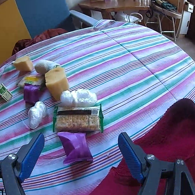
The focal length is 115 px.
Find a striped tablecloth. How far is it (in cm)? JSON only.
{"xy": [148, 67], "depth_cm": 28.6}
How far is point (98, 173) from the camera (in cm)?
17.6
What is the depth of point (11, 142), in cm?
24.4
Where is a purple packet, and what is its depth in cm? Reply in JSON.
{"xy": [76, 147], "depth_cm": 18.0}
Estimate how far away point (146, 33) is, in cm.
39.4
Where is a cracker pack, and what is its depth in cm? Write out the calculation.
Position in the image: (77, 119)
Endpoints: (53, 118), (103, 118)
Size in pixels = 103 - 53 = 50 px
Real size: about 10.5 cm
Depth = focal length * real size / size in pixels = 115 * 10.5 / 50 = 24.1 cm
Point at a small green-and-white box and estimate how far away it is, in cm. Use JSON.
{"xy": [4, 92], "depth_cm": 31.1}
